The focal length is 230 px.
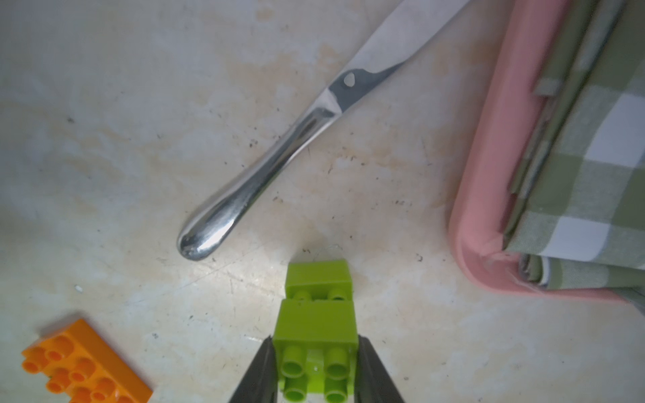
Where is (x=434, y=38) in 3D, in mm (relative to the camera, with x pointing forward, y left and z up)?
(92, -47, 66)

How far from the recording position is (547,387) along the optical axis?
15.9cm

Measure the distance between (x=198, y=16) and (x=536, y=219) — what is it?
165 millimetres

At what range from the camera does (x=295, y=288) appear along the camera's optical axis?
0.345ft

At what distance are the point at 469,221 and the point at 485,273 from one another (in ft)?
0.091

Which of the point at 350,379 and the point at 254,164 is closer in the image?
the point at 350,379

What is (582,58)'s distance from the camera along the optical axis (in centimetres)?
8.6

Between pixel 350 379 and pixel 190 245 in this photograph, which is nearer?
pixel 350 379

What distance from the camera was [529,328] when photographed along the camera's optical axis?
0.142m

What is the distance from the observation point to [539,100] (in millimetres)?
99

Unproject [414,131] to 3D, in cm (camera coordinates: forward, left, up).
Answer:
(10.3, -4.4, 3.5)

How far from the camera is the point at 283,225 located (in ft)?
0.384

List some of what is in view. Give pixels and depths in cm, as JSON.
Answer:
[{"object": "top lime green brick", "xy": [316, 328], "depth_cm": 8.7}, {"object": "butter knife", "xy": [261, 182], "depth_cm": 10.8}]

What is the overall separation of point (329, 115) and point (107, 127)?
99mm

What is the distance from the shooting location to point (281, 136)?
103 mm

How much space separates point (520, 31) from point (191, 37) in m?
0.132

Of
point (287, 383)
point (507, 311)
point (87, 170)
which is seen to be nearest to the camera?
point (287, 383)

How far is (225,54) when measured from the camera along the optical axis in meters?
0.093
